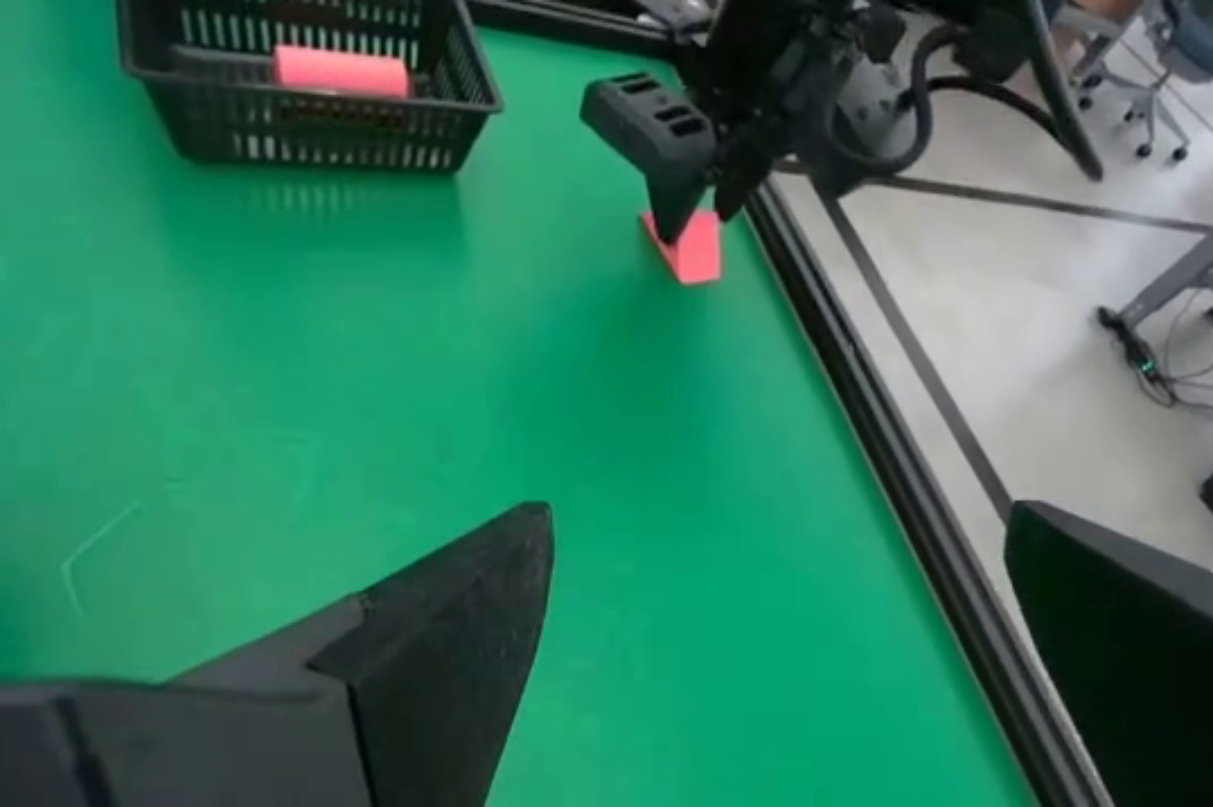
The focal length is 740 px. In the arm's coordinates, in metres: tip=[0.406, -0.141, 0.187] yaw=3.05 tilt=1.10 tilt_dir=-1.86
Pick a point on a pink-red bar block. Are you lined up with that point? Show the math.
Pink-red bar block: pixel (348, 73)
Spot straight below the gripper: (539, 804)
Error right in the image ≈ -0.153 m
Error up in the image ≈ 0.298 m
Image right, in the arm's axes = (cos(yaw), sin(yaw)) = (cos(3.05), sin(3.05)) = (-0.996, 0.091)
Image up, in the arm's axes = (-sin(yaw), cos(yaw)) = (-0.091, -0.996)
Move = error right × image right + error up × image up = -0.153 × (-0.996, 0.091) + 0.298 × (-0.091, -0.996) = (0.125, -0.311) m
Goal = tip + move = (0.406, -0.141) + (0.125, -0.311) = (0.531, -0.452) m
Distance to move = √(0.125² + (-0.311)²) = 0.335 m
Lined up (within 0.02 m)? 0.335 ≥ 0.02, so no
